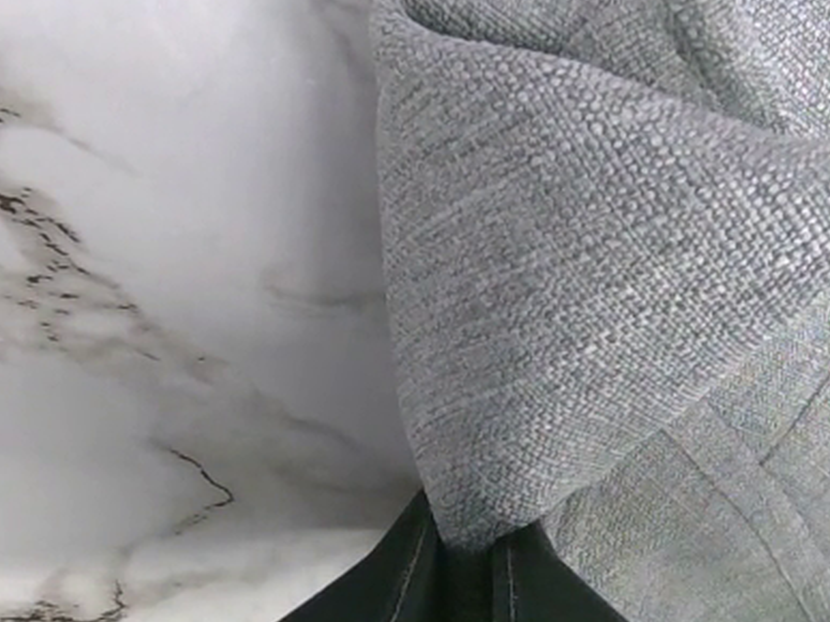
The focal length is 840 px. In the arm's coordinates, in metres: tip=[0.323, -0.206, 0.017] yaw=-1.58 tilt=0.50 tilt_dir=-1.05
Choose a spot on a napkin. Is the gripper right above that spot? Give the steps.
Napkin: pixel (631, 309)
Spot straight below the gripper: (464, 499)
Offset right in the picture ≈ 0.010 m
Offset up in the picture ≈ 0.053 m
Picture right, in the arm's axes = (cos(yaw), sin(yaw)) = (cos(-1.58), sin(-1.58)) = (-0.009, -1.000)
Picture up, in the arm's axes = (-sin(yaw), cos(yaw)) = (1.000, -0.009)
Move = offset right · picture right + offset up · picture up = 0.010 · (-0.009, -1.000) + 0.053 · (1.000, -0.009) = (0.053, -0.010) m
New position = tip + move = (0.323, -0.206) + (0.053, -0.010) = (0.376, -0.216) m
Length of the move = √(0.053² + (-0.010)²) = 0.054 m
Lined up (within 0.02 m)? 0.054 ≥ 0.02, so no
